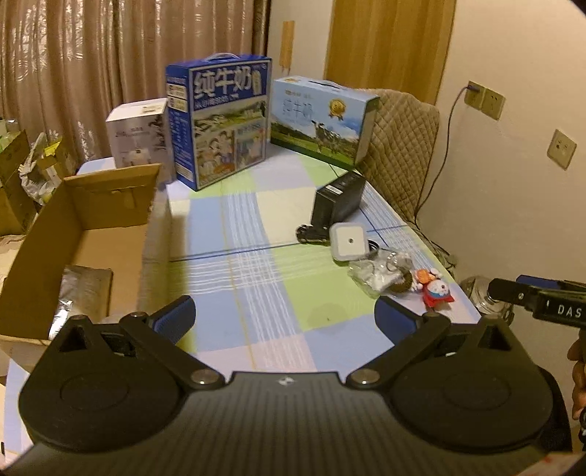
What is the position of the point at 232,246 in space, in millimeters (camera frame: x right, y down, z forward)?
(-95, 28, 476)

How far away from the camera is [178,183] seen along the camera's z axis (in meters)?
0.612

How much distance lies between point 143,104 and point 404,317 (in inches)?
25.25

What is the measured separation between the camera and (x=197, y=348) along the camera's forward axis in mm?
324

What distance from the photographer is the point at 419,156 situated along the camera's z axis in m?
0.963

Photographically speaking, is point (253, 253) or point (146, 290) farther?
point (253, 253)

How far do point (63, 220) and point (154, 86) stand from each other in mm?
1266

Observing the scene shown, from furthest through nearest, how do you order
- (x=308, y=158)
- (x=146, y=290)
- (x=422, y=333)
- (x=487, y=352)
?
1. (x=308, y=158)
2. (x=146, y=290)
3. (x=422, y=333)
4. (x=487, y=352)

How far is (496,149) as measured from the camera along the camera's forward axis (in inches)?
27.01

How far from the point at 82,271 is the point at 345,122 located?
656 mm

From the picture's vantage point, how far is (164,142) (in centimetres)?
53.4

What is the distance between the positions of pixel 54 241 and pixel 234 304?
1.090ft

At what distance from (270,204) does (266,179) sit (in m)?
0.105

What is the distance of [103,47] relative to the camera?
0.969m

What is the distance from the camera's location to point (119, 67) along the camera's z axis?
1.097m

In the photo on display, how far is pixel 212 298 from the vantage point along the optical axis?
390 millimetres

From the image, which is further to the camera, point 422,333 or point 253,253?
point 253,253

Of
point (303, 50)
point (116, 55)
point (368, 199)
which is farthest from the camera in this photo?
point (116, 55)

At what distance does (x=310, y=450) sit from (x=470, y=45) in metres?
1.141

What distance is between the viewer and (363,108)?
1.965 ft

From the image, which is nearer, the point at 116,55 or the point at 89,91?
the point at 116,55

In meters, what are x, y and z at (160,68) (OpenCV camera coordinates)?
(-0.703, -0.911, 1.212)

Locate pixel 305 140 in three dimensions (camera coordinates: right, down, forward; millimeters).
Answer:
(54, -257, 740)
